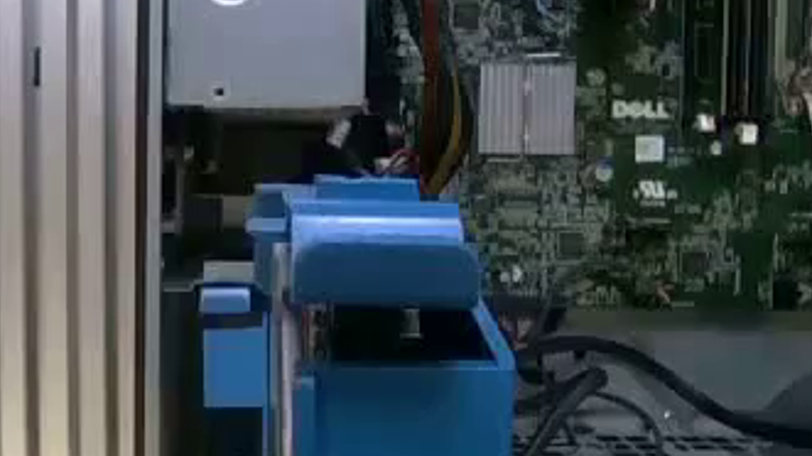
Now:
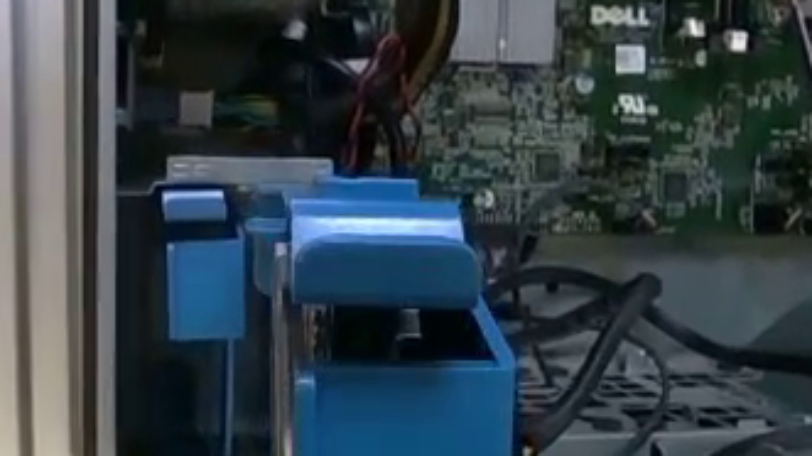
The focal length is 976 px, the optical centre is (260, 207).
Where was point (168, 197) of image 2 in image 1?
[204, 293]
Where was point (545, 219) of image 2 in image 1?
[570, 293]
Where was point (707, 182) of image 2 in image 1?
[726, 260]
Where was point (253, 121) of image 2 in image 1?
hidden
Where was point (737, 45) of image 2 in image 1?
[747, 137]
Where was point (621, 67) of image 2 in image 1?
[641, 156]
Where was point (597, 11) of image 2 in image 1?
[618, 105]
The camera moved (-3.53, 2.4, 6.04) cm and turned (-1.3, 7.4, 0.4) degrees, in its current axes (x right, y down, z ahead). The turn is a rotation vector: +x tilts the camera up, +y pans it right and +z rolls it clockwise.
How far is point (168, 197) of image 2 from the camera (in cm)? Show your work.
In image 1: (204, 293)
Lens distortion: small
Corrected for the turn = (204, 293) rotated by (1.3, -7.4, -0.4) degrees = (77, 273)
Shift in x = 77 - 168 = -91 px
Pixels from centre = 77 - 260 = -183 px
Depth = (focal length * move right - pixels from centre * move ahead) / shift = (976 * (-3.53) - (-183) * 6.04) / (-91) = (-3445.28 - (-1105.32)) / (-91) = -2339.96 / (-91) = 25.7 cm
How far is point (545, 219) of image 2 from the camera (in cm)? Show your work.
In image 1: (570, 293)
Lens distortion: small
Corrected for the turn = (570, 293) rotated by (1.3, -7.4, -0.4) degrees = (436, 267)
Shift in x = 436 - 545 = -109 px
Pixels from centre = 436 - 260 = 176 px
Depth = (focal length * move right - pixels from centre * move ahead) / shift = (976 * (-3.53) - 176 * 6.04) / (-109) = (-3445.28 - 1063.04) / (-109) = -4508.32 / (-109) = 41.4 cm
